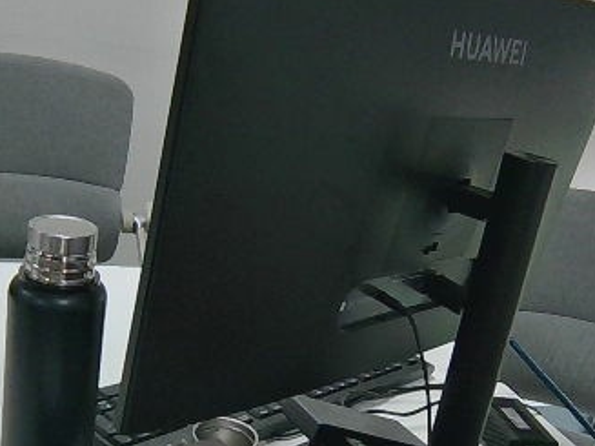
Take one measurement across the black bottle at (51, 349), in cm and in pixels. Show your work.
Real size ≈ 6.7 cm
Endpoints: (5, 348), (100, 352)
Size in pixels = √((100 - 5)² + (352 - 348)²) = 95 px
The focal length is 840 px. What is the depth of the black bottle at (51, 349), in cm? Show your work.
Distance from the camera = focal length · real size / size in pixels = 840 · 6.7 / 95 = 59.2 cm
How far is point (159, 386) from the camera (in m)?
0.54
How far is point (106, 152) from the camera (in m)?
1.86
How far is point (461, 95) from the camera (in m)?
0.60
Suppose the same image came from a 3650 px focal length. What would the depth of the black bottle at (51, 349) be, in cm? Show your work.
Distance from the camera = focal length · real size / size in pixels = 3650 · 6.7 / 95 = 257.4 cm
